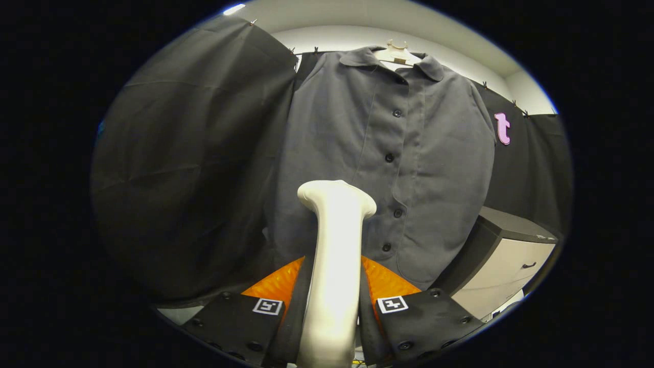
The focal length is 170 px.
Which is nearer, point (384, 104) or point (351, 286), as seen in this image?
point (351, 286)

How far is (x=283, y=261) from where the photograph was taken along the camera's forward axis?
31.2 cm

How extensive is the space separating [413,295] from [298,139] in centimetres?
31.0

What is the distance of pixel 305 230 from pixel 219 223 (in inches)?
29.81

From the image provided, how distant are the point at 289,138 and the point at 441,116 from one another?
30.9cm

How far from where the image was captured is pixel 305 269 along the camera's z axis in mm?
114

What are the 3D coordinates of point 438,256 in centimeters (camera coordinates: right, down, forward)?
(21.4, 15.1, 26.2)

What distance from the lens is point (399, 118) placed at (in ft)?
0.883

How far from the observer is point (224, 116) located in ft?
1.913

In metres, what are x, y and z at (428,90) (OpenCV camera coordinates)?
(0.207, -0.246, 0.247)

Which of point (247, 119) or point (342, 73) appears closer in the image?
point (342, 73)

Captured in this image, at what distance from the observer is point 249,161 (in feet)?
2.877

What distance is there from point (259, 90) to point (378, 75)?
0.819m

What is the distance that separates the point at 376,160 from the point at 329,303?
26.6cm

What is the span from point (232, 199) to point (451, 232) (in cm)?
98.6

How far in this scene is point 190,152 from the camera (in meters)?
0.474

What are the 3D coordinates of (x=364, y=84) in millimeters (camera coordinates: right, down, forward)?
(69, -258, 279)

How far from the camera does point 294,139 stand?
29.5 cm

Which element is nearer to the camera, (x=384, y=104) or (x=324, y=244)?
(x=324, y=244)

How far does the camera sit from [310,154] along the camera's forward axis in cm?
30.4

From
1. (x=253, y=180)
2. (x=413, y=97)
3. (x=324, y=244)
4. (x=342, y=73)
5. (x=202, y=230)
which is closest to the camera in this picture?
(x=324, y=244)

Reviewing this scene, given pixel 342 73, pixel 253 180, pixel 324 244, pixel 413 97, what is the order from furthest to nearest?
1. pixel 253 180
2. pixel 342 73
3. pixel 413 97
4. pixel 324 244

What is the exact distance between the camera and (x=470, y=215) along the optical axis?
240 millimetres
